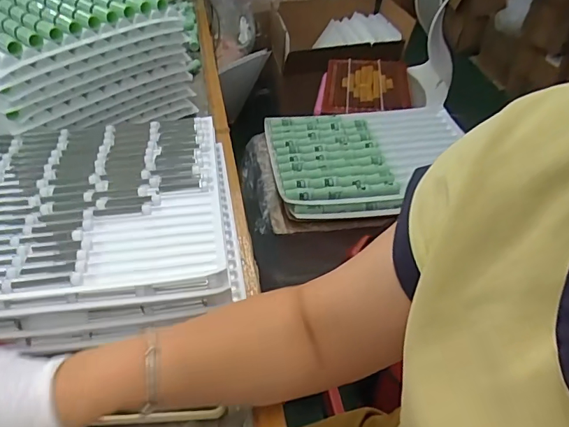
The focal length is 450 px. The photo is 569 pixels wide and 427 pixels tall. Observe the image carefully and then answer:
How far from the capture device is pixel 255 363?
361 millimetres

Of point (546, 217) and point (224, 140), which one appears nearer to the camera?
point (546, 217)

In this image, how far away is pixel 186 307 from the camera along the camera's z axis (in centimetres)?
45.5

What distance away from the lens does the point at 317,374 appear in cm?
37.4

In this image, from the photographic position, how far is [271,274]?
3.379 ft

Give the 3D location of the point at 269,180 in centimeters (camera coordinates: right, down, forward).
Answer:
(-3.6, -7.5, 103.4)

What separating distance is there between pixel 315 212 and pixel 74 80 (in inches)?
19.43

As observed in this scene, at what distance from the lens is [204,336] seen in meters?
0.35

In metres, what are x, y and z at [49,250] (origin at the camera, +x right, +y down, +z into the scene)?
(-0.247, 0.039, 0.455)

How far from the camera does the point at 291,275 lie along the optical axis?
1046 mm

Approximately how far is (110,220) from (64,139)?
201 mm

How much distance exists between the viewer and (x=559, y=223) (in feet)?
0.71

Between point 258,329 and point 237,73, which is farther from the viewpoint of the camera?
point 237,73

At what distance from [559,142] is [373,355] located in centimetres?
21.2

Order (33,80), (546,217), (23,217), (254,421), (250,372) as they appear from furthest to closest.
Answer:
1. (33,80)
2. (23,217)
3. (254,421)
4. (250,372)
5. (546,217)

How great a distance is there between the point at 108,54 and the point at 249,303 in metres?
0.49

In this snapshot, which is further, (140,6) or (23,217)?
(140,6)

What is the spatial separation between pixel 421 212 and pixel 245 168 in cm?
91.9

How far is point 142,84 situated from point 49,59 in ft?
0.51

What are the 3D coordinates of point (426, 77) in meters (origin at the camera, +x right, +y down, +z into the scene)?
(0.436, -0.422, 1.458)

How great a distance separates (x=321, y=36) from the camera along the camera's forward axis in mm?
2139

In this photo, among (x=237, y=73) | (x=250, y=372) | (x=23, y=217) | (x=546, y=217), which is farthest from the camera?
(x=237, y=73)

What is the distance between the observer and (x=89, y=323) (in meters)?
0.44
